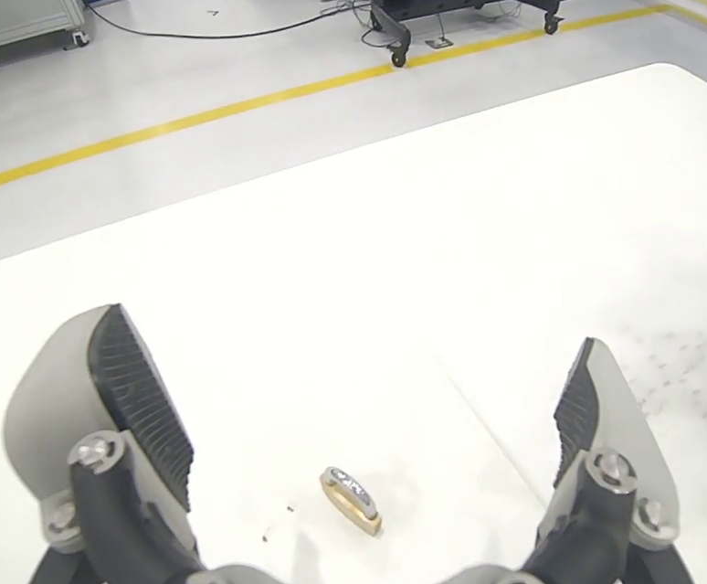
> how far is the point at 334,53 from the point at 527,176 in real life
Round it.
Close to 2.24 metres.
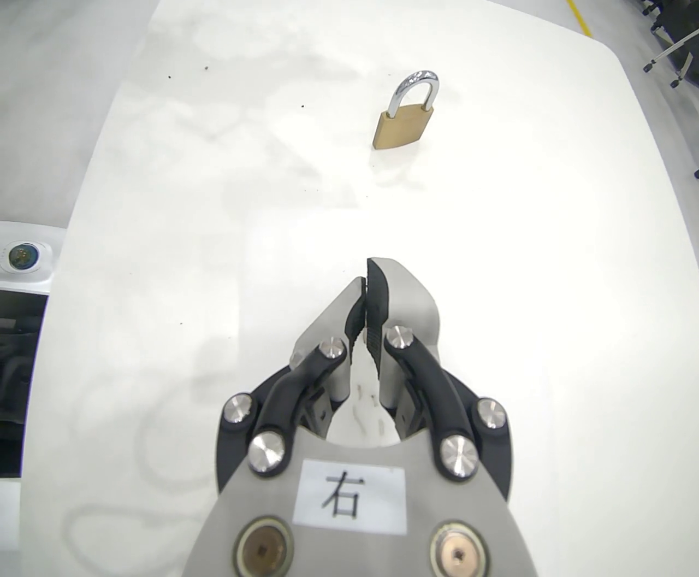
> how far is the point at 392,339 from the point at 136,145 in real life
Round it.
Close to 0.24 metres.
